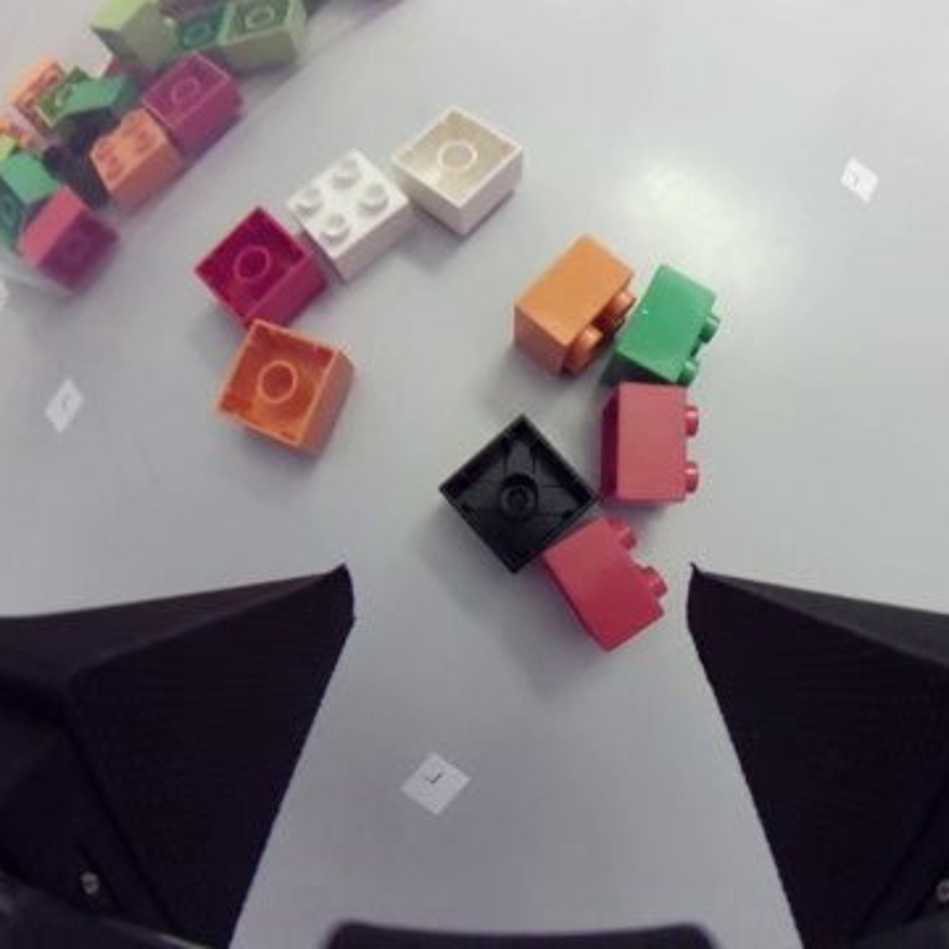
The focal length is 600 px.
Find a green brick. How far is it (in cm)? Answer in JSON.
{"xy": [668, 325], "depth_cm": 16.2}
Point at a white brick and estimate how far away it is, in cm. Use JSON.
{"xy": [351, 212], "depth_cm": 18.2}
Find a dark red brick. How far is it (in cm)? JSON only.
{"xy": [259, 264], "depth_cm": 18.4}
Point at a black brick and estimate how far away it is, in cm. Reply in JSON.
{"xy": [520, 494], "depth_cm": 16.6}
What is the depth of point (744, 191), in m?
0.206
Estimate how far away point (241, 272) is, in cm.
17.8
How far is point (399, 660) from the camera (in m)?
0.175
